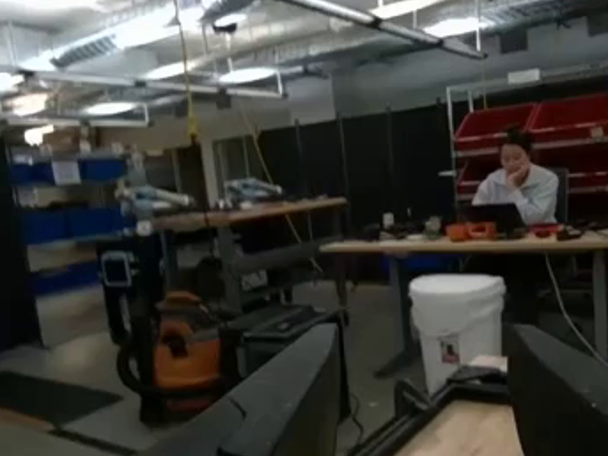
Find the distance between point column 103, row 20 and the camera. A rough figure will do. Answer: approx. 17 ft
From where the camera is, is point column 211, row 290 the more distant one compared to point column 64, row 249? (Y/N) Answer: N
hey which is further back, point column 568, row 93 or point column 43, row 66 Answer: point column 43, row 66
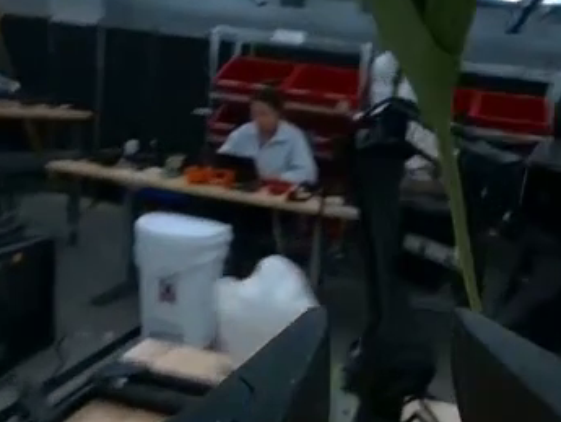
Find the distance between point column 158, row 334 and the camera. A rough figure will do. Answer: approx. 8 ft
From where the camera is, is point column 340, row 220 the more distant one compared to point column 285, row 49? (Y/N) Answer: N
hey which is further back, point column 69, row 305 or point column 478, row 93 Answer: point column 478, row 93
